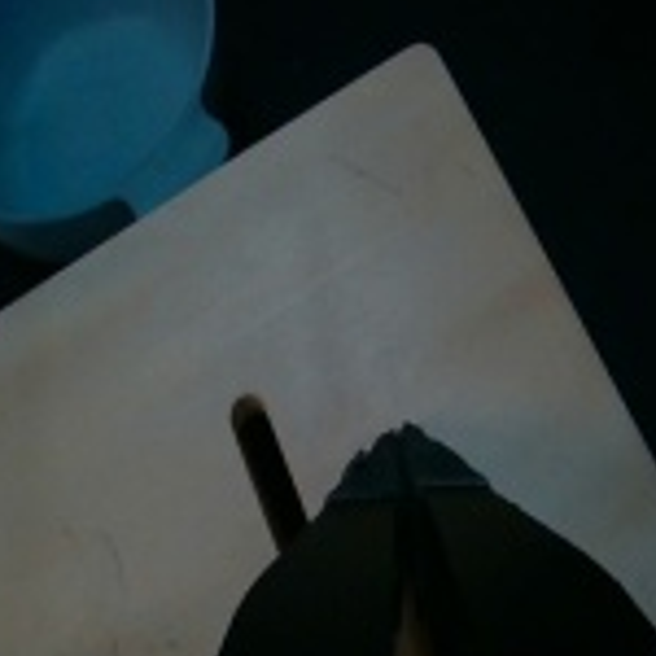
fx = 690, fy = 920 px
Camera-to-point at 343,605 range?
3.3 inches

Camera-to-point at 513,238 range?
5.7 inches

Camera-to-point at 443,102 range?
6.1 inches

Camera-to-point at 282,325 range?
5.7 inches

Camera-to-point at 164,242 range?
6.0 inches

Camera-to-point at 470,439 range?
5.3 inches

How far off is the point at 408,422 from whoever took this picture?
5.4 inches

